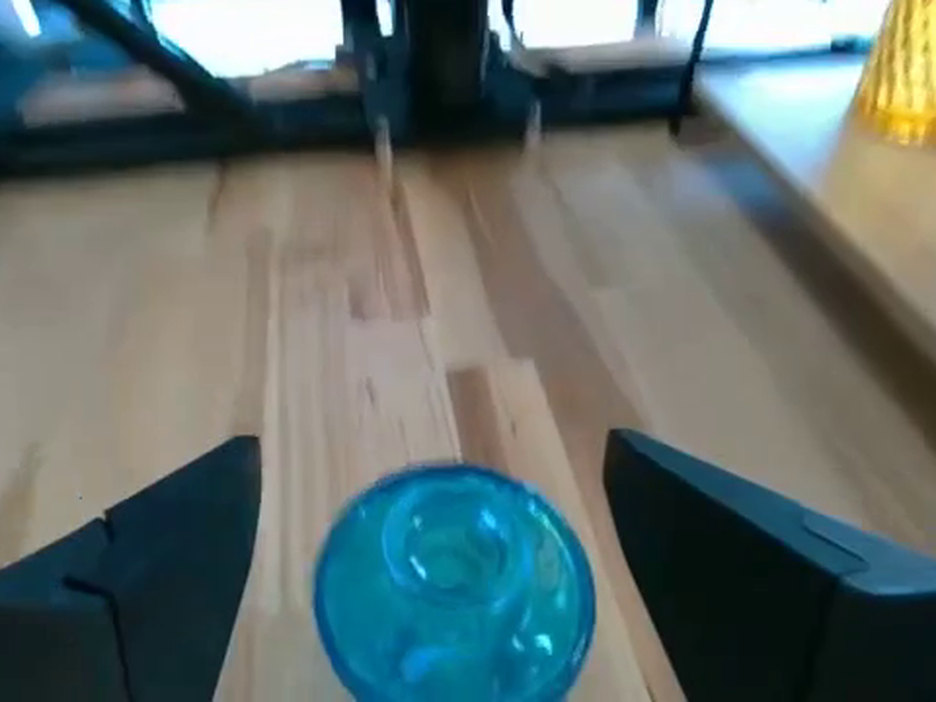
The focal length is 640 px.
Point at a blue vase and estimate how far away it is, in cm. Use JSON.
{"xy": [455, 603], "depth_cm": 14.3}
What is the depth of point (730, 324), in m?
0.322
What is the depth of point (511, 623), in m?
0.147
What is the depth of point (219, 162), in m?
0.472
